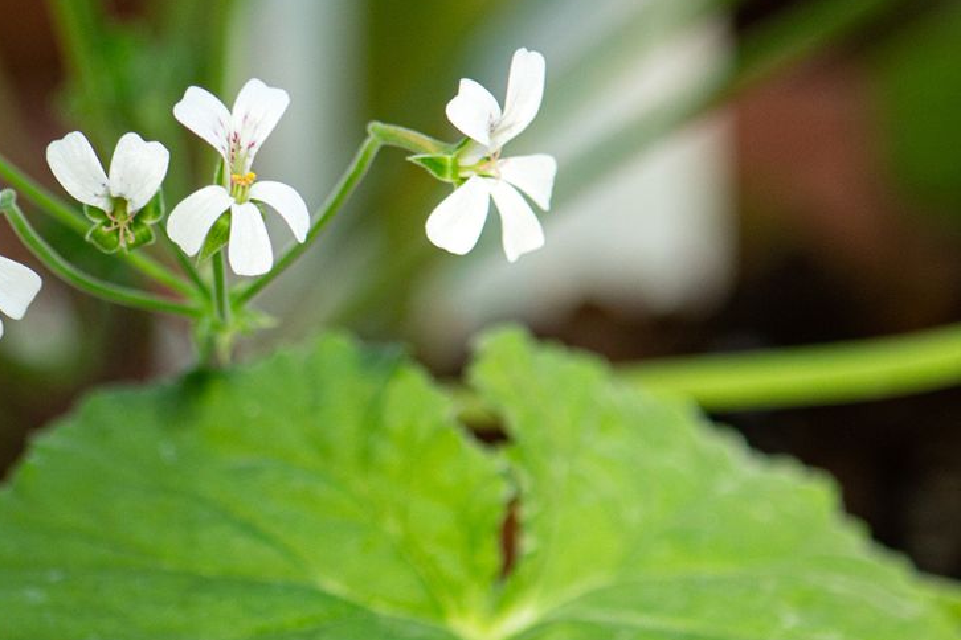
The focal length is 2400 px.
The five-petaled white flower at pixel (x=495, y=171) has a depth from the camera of 179 millimetres.
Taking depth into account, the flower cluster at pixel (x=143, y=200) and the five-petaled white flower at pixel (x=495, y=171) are 26 millimetres apart.
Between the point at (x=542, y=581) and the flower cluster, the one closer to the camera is the flower cluster.
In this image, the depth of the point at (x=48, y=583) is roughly 191 millimetres.
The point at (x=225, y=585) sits 193 millimetres from the camera.
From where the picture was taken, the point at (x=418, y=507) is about 202 millimetres away.
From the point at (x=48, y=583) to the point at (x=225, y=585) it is 14 millimetres.
